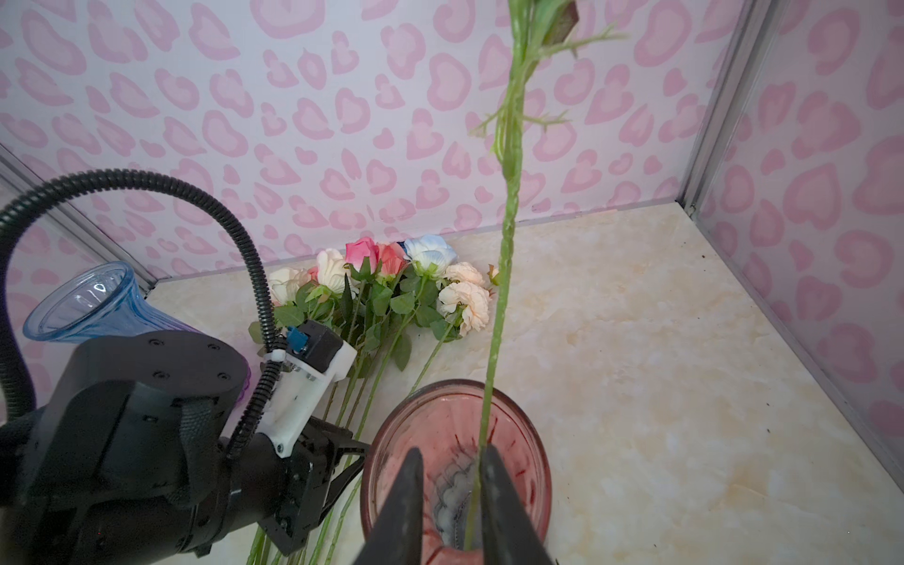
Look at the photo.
**If a lamp at the camera lit two equally pale objects, which would get more light, the pale blue rose located at (428,250) or the pink vase?**
The pink vase

**In a depth visualization where nearer surfaces are drawn brighter, which would appear brighter, the pale blue rose located at (428,250) or the pink vase?**
The pink vase

**If objects were handed over in order from the top of the image to the bottom, which of the pink vase or the pale blue rose located at (428,250) would be handed over last?**
The pink vase

**Treating the picture as a map oriented with south at the top, which is further south: the pale blue rose located at (428,250) or the pink vase?**
The pale blue rose

